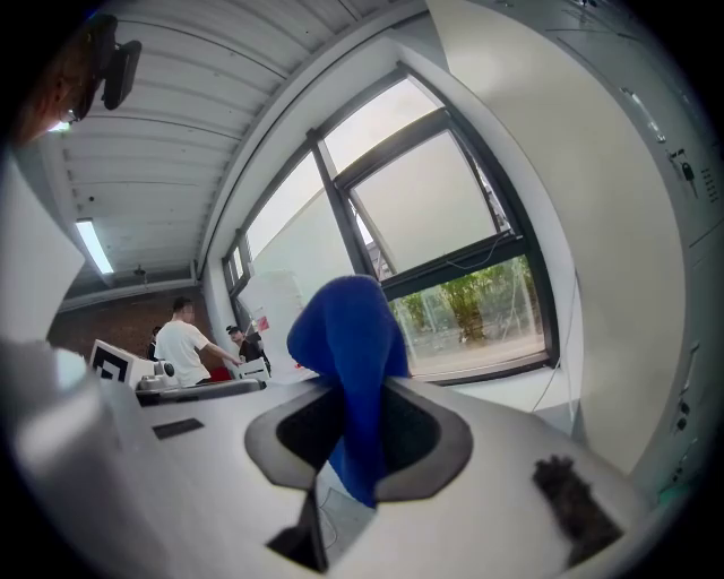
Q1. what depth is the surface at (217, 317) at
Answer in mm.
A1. Roughly 2246 millimeters.

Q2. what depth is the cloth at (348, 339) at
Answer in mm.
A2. Roughly 94 millimeters.

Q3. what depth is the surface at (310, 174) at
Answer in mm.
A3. Roughly 1334 millimeters.

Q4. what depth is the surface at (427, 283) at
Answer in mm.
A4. Roughly 891 millimeters.

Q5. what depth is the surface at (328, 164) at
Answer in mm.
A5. Roughly 1114 millimeters.

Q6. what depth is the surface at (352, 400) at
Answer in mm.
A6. Roughly 86 millimeters.

